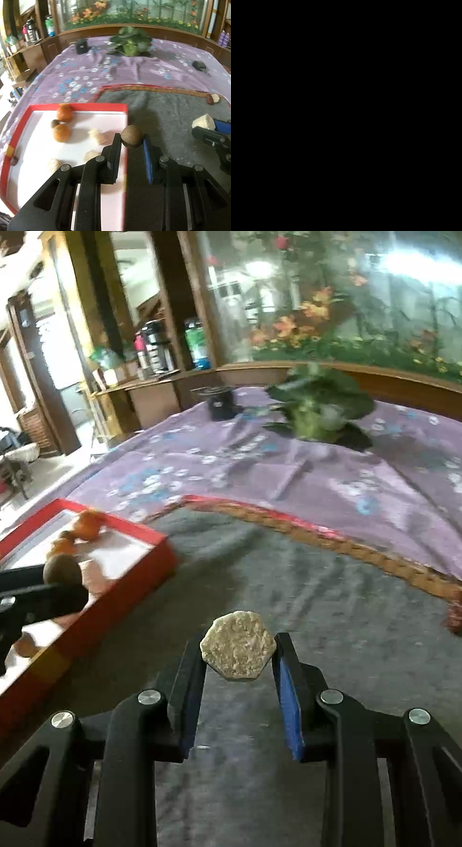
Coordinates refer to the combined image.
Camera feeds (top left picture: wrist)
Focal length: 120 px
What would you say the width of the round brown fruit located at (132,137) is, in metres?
0.022 metres.
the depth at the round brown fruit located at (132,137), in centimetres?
10.6 centimetres.
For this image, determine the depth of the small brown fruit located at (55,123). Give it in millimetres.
186 millimetres.
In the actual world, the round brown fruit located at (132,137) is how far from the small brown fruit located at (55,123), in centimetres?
16.8 centimetres.
